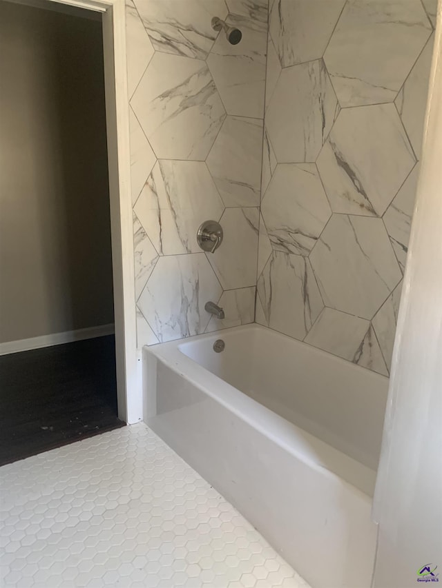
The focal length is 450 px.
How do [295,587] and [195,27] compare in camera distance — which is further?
[195,27]

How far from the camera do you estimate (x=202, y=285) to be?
2.28 meters

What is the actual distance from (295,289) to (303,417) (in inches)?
24.3

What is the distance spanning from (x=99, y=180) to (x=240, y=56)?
1496mm

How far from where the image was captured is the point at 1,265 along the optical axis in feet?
9.67

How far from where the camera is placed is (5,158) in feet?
9.33

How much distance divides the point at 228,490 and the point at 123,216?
46.9 inches

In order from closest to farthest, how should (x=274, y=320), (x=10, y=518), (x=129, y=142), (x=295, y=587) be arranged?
(x=295, y=587) < (x=10, y=518) < (x=129, y=142) < (x=274, y=320)

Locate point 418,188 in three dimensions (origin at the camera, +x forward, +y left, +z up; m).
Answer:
(0.87, -0.38, 0.20)

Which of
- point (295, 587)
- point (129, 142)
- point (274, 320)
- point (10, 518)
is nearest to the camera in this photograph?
point (295, 587)

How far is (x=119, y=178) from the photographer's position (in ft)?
6.29

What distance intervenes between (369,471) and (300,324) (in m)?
1.02

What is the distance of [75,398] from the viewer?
7.91 ft

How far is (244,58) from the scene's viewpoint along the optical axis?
2.15m

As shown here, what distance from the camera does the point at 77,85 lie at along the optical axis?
3.02m

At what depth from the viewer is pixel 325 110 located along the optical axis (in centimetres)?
194

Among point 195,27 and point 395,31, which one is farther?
point 195,27

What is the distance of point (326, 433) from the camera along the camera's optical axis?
2.04 m

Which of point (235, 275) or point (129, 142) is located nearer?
point (129, 142)

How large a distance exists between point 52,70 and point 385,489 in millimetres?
3031

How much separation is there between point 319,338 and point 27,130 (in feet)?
7.36

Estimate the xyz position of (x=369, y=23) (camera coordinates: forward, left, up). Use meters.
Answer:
(1.71, -0.56, 1.03)

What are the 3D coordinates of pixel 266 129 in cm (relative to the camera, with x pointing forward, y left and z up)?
(227, -23, 82)
